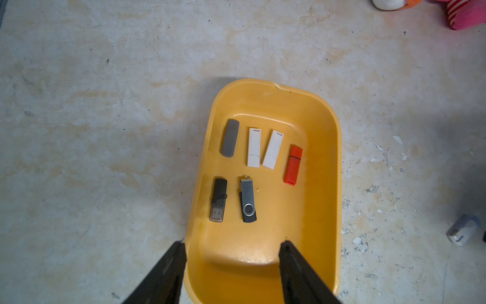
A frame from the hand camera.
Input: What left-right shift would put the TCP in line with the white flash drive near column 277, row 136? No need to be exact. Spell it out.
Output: right: six centimetres
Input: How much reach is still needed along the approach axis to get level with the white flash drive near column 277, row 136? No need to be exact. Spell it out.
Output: eighteen centimetres
